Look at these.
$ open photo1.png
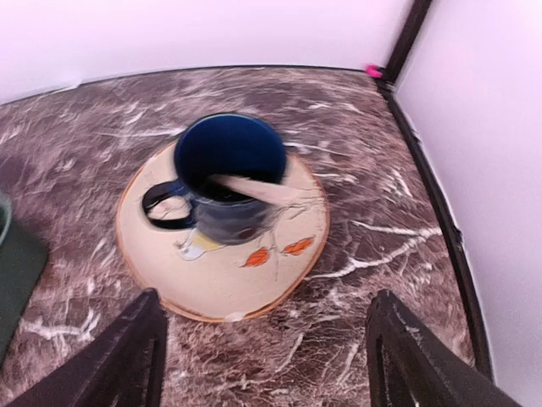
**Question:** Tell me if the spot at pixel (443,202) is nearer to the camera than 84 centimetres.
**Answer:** Yes

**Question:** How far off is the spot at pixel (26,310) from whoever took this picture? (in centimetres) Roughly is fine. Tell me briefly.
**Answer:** 22 centimetres.

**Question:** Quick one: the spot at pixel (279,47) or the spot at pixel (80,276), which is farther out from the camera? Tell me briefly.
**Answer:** The spot at pixel (279,47) is the farther one.

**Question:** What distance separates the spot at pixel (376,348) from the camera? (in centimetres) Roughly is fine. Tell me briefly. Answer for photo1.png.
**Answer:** Close to 7 centimetres.

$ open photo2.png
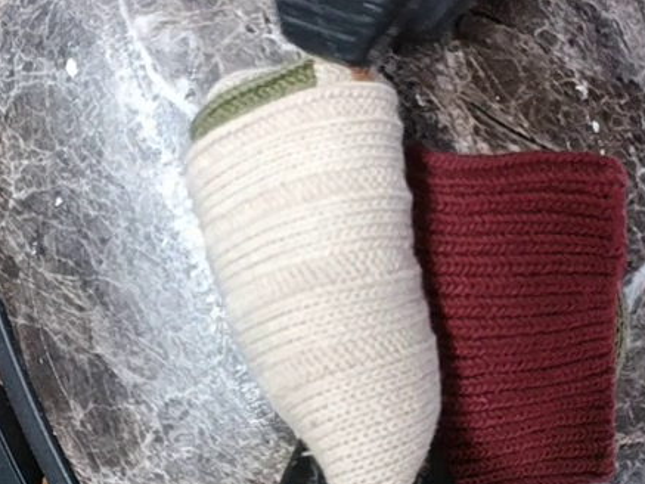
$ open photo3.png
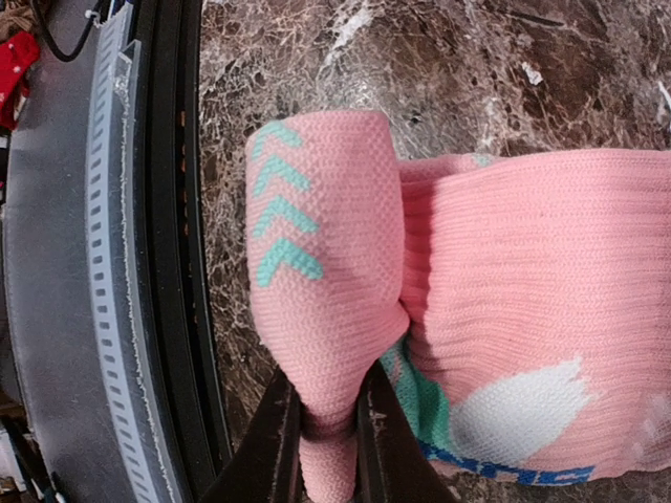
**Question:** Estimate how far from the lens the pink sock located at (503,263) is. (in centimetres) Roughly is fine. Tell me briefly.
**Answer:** Looks like 7 centimetres.

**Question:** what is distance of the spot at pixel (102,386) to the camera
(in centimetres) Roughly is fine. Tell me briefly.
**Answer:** The spot at pixel (102,386) sits about 21 centimetres away.

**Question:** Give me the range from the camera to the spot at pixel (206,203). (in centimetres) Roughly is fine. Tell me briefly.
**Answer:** 15 centimetres.

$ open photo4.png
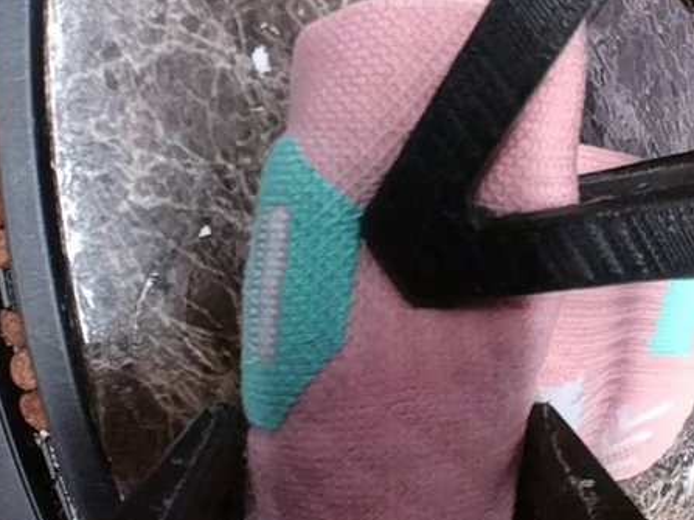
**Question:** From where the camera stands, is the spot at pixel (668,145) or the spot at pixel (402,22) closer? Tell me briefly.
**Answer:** The spot at pixel (402,22) is closer.

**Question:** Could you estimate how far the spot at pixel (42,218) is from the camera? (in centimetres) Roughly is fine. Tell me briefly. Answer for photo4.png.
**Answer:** It's roughly 9 centimetres from the lens.

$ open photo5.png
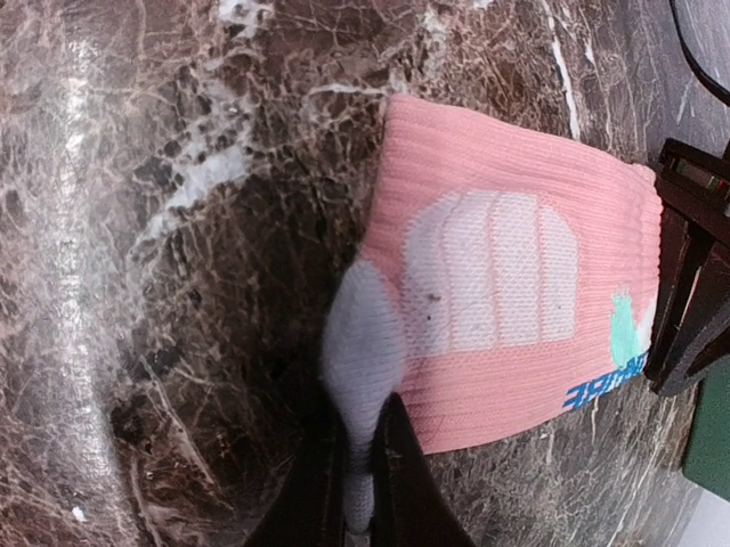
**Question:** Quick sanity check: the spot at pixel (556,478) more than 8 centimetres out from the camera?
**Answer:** Yes

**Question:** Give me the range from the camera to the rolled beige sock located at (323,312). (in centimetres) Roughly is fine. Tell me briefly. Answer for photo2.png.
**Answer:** I'd say 7 centimetres.

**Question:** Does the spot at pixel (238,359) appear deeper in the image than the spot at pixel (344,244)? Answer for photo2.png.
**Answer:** Yes

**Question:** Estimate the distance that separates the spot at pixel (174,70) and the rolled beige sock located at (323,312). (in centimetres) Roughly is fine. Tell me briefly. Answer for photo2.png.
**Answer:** Straight line: 7 centimetres.

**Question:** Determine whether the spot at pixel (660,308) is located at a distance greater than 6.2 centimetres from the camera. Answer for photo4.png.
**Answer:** Yes

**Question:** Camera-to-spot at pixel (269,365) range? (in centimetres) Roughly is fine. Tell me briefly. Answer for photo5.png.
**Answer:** Approximately 9 centimetres.

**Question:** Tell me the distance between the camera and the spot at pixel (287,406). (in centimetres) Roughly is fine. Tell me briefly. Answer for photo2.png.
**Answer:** About 7 centimetres.

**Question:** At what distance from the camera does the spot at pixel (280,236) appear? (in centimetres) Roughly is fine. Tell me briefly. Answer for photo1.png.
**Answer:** Roughly 27 centimetres.

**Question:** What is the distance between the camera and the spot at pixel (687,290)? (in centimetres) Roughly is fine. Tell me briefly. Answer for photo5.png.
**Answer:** Maybe 12 centimetres.

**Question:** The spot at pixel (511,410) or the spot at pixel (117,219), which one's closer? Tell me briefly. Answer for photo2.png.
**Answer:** The spot at pixel (511,410) sits closer.

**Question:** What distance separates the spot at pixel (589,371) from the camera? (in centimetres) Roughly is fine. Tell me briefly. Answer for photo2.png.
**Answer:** The spot at pixel (589,371) sits about 8 centimetres away.

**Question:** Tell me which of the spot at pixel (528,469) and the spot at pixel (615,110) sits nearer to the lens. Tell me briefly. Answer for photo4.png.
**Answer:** the spot at pixel (528,469)

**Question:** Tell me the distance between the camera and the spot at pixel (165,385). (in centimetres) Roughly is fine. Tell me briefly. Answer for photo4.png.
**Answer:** 10 centimetres, roughly.

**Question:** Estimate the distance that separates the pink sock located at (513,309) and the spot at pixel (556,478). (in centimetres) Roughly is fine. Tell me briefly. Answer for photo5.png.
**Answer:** ~11 centimetres

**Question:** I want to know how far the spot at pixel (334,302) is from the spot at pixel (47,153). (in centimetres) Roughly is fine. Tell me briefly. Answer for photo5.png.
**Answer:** Best guess: 7 centimetres.

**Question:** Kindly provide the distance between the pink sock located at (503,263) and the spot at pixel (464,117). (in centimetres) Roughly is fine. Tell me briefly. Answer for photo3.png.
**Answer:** Roughly 5 centimetres.

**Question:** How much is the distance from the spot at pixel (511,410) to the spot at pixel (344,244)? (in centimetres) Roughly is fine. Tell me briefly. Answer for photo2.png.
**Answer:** About 4 centimetres.

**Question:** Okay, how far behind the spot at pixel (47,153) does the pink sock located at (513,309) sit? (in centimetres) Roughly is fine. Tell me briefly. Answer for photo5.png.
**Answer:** Looks like 3 centimetres.

